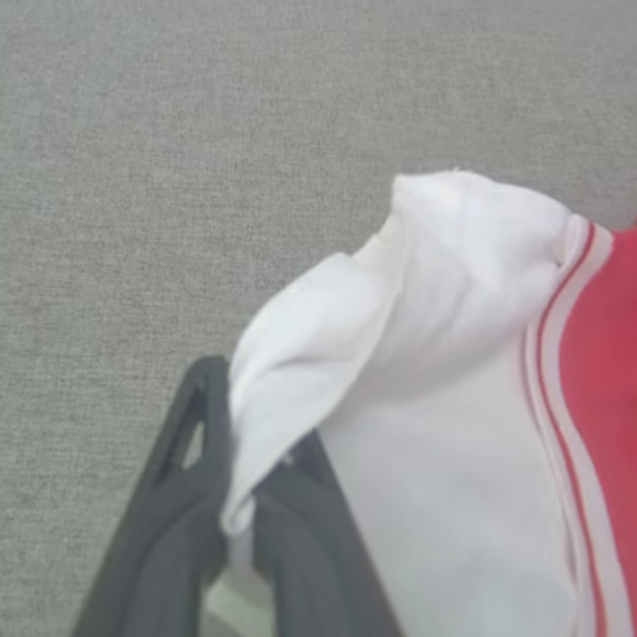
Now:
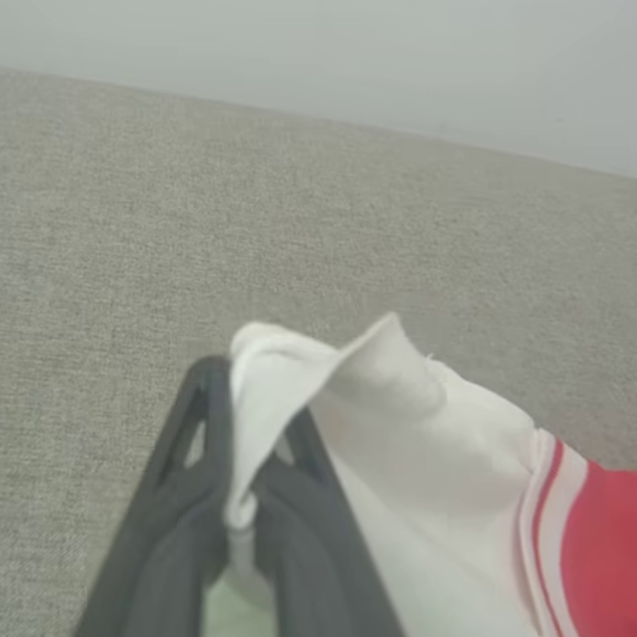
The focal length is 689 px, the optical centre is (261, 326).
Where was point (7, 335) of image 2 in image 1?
[220, 327]
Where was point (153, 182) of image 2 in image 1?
[337, 112]
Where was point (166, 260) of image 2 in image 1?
[366, 218]
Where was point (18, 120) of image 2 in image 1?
[181, 45]
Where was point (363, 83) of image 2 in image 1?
out of view
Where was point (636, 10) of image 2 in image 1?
out of view
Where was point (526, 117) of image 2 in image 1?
out of view
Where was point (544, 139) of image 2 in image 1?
out of view
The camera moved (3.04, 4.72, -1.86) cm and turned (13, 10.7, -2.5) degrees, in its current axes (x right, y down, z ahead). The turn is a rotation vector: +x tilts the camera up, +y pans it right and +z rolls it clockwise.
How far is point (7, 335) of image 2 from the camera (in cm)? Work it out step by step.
In image 1: (220, 327)
Lens distortion: small
Corrected for the turn = (220, 327) rotated by (-13, -10.7, 2.5) degrees = (81, 484)
Disparity in y = 484 − 335 = 149 px
Pixels from centre = 484 − 326 = 158 px
Depth = (focal length × move down − pixels from centre × move ahead) ÷ disparity = (689 × 4.72 − 158 × (-1.86)) ÷ 149 = (3252.08 − (-293.88)) ÷ 149 = 3545.96 ÷ 149 = 23.8 cm
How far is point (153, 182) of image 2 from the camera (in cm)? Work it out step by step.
In image 1: (337, 112)
Lens distortion: small
Corrected for the turn = (337, 112) rotated by (-13, -10.7, 2.5) degrees = (212, 276)
Disparity in y = 276 − 182 = 94 px
Pixels from centre = 276 − 326 = -50 px
Depth = (focal length × move down − pixels from centre × move ahead) ÷ disparity = (689 × 4.72 − (-50) × (-1.86)) ÷ 94 = (3252.08 − 93) ÷ 94 = 3159.08 ÷ 94 = 33.6 cm
